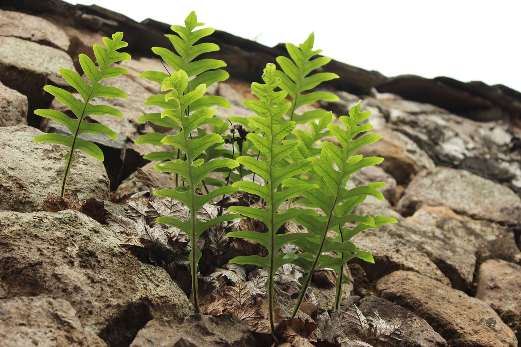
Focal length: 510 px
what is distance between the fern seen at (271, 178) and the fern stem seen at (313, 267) 0.089 metres
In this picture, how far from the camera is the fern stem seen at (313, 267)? 0.445 metres
